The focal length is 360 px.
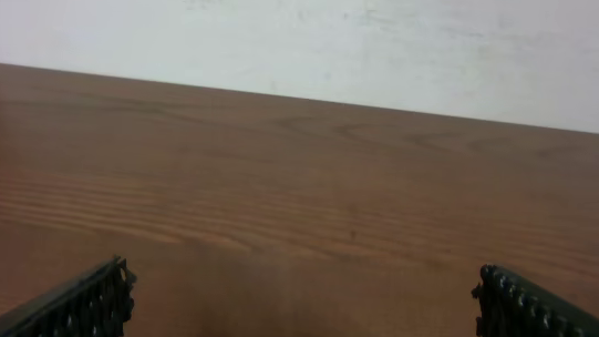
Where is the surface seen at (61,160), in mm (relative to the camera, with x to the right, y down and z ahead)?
(-264, -9, 406)

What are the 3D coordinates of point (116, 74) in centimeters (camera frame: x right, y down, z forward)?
(-30.9, -15.9, 61.1)

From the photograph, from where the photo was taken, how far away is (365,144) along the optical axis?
50.4 cm

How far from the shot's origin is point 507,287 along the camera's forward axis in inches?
3.27

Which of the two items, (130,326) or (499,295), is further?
(130,326)

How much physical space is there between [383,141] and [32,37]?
0.58m

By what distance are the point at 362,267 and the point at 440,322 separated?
0.07 metres

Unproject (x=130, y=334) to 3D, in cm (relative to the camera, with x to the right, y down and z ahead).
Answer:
(-11.6, 11.3, 25.2)

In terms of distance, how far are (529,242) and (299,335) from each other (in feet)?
0.88

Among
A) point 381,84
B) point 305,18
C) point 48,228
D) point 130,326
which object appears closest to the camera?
point 130,326

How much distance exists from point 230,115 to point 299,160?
146 millimetres

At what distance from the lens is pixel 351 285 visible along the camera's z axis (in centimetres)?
30.3

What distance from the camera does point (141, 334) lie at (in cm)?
25.2

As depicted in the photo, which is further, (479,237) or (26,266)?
(479,237)

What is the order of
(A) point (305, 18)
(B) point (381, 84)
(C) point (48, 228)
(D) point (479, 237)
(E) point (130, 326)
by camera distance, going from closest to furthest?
(E) point (130, 326) < (C) point (48, 228) < (D) point (479, 237) < (A) point (305, 18) < (B) point (381, 84)

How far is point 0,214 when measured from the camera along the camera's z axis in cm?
33.0

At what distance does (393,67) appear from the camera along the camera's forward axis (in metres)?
0.58

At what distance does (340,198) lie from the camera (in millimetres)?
398

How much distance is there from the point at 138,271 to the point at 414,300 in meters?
0.23

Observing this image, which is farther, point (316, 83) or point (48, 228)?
point (316, 83)

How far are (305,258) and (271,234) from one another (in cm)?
4.1

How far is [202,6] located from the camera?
1.789ft

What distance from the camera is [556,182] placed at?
476 mm
